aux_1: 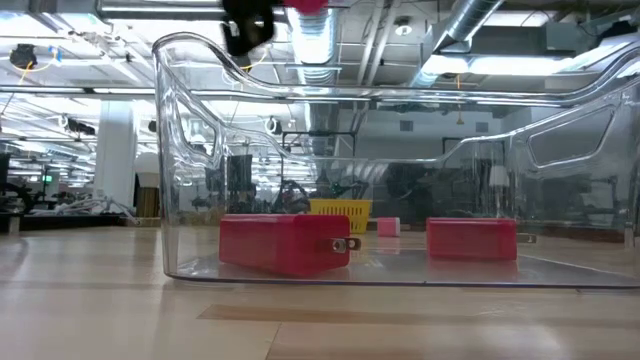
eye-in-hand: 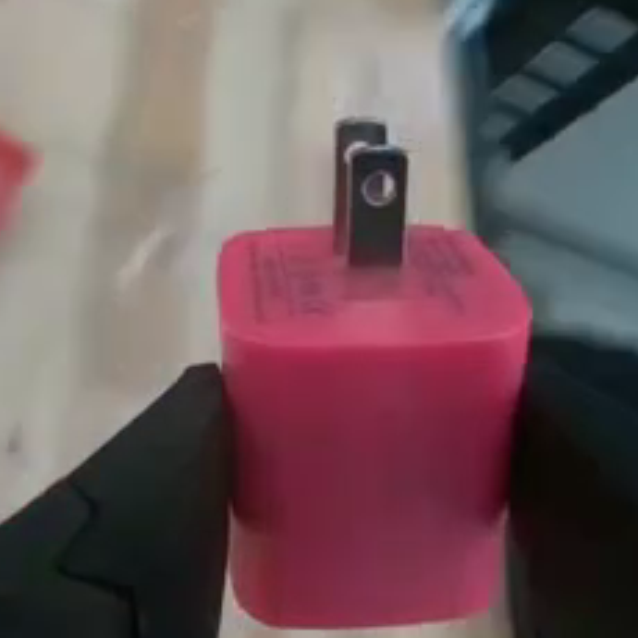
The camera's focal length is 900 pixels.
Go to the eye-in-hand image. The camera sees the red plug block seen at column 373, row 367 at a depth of 4 inches.
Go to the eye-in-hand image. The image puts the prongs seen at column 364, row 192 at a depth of 4 inches.
